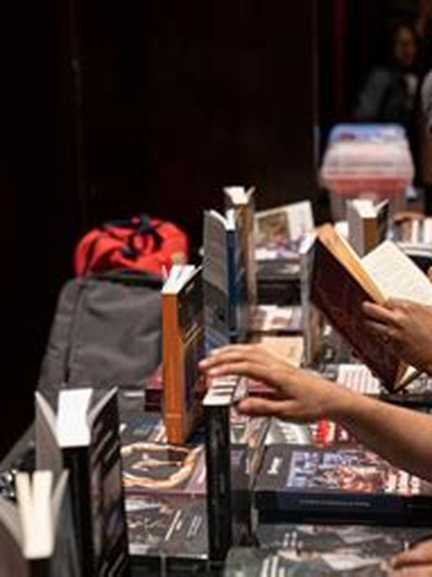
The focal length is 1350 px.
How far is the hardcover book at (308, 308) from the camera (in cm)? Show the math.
Edge pixels: (310, 234), (313, 364)
Actual size ≈ 26.1 cm
Size in pixels = √((313 - 310)² + (364 - 234)²) = 130 px
Distance from the camera = focal length × actual size / size in pixels = 1350 × 26.1 / 130 = 271.0 cm
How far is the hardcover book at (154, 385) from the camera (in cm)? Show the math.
Edge pixels: (161, 363), (159, 412)
Actual size ≈ 8.4 cm
Size in pixels = √((161 - 159)² + (412 - 363)²) = 49 px
Distance from the camera = focal length × actual size / size in pixels = 1350 × 8.4 / 49 = 231.4 cm
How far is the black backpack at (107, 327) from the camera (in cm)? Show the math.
Edge pixels: (47, 338), (161, 338)
Actual size ≈ 27.6 cm
Size in pixels = 161 - 47 = 114 px
Distance from the camera = focal length × actual size / size in pixels = 1350 × 27.6 / 114 = 326.8 cm
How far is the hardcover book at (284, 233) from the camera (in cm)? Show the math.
Edge pixels: (253, 227), (314, 227)
Actual size ≈ 16.0 cm
Size in pixels = 314 - 253 = 61 px
Distance from the camera = focal length × actual size / size in pixels = 1350 × 16.0 / 61 = 354.1 cm
